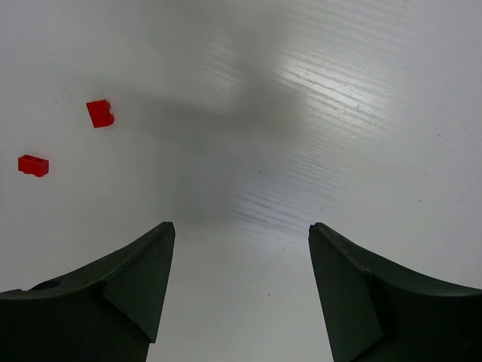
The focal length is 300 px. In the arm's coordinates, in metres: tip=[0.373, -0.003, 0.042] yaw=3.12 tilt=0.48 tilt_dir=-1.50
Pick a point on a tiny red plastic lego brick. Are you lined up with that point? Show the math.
Tiny red plastic lego brick: at (99, 108)
Spot straight below the gripper: (245, 185)
Offset right in the image ≈ -0.089 m
Offset up in the image ≈ 0.052 m
Image right, in the arm's axes = (cos(yaw), sin(yaw)) = (cos(3.12), sin(3.12)) = (-1.000, 0.022)
Image up, in the arm's axes = (-sin(yaw), cos(yaw)) = (-0.022, -1.000)
Move = offset right × image right + offset up × image up = -0.089 × (-1.000, 0.022) + 0.052 × (-0.022, -1.000) = (0.088, -0.054) m
Target = tip + move = (0.373, -0.003) + (0.088, -0.054) = (0.461, -0.057) m
Length of the move = √(0.088² + (-0.054)²) = 0.103 m
Lined up (within 0.02 m)? 0.103 ≥ 0.02, so no
